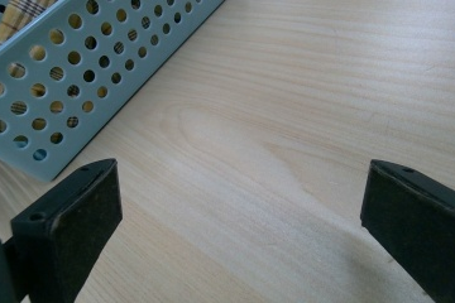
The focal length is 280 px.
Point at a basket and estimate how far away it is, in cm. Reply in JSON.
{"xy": [37, 97], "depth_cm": 16.6}
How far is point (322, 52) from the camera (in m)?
0.190
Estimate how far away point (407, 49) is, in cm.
17.0
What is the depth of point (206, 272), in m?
0.132
